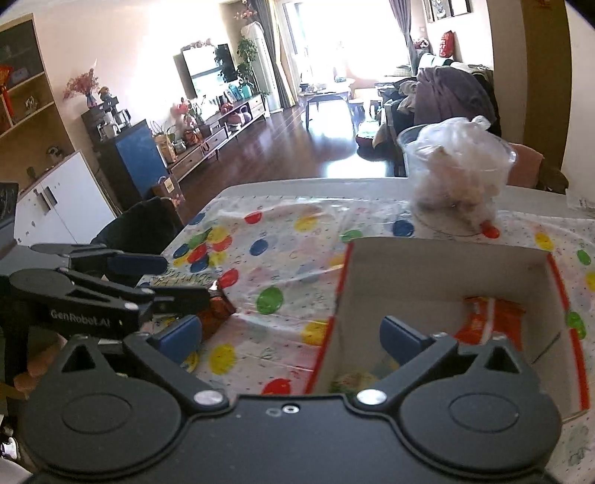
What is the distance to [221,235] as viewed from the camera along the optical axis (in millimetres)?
597

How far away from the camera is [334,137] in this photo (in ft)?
10.095

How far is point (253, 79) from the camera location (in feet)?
12.859

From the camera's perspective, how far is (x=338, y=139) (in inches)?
119.33

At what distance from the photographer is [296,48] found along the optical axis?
12.324 ft

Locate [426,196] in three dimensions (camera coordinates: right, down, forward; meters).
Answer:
(0.253, -0.108, 0.473)

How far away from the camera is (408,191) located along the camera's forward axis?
0.577 meters

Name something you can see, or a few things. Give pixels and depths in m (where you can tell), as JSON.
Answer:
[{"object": "dark reddish packet", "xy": [215, 312]}, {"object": "red snack packet", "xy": [490, 319], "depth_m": 0.268}, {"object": "white bag", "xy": [457, 174], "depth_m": 0.365}]

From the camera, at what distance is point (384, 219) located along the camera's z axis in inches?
20.48

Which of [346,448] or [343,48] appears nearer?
[346,448]

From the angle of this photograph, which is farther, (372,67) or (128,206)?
(372,67)

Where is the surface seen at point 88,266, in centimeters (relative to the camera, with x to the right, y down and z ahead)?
(-16.8, 1.0, 18.4)

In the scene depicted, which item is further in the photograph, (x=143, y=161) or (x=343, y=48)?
(x=343, y=48)

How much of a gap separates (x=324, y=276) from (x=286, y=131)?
3.598 metres

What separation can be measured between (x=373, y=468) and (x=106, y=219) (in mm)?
2314

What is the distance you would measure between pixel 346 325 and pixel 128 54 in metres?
3.219

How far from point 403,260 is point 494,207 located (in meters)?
0.248

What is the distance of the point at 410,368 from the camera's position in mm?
68
